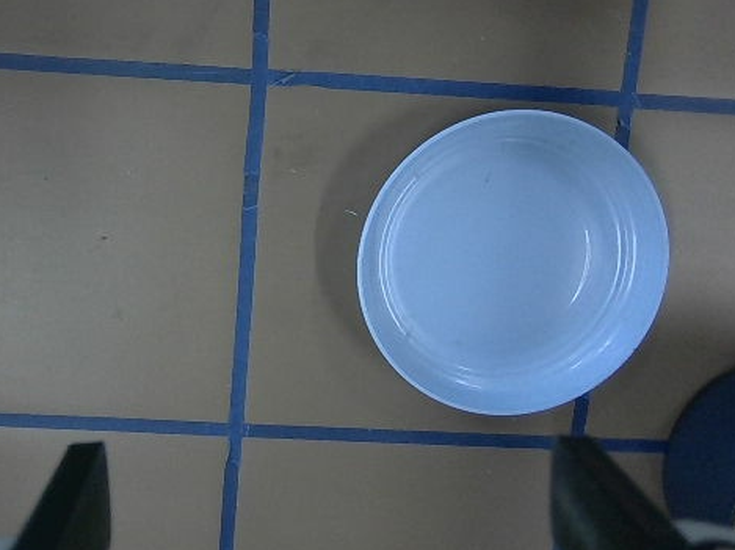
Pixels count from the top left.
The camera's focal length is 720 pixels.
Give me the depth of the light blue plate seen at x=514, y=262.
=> 48.3 centimetres
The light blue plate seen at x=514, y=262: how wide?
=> 20.0 centimetres
